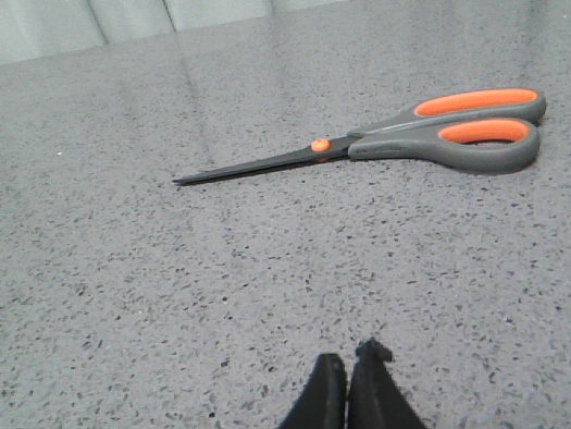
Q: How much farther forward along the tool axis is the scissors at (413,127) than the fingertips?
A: Around 196mm to go.
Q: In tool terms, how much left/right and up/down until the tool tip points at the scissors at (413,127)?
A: It needs 38mm to the right and 27mm up.
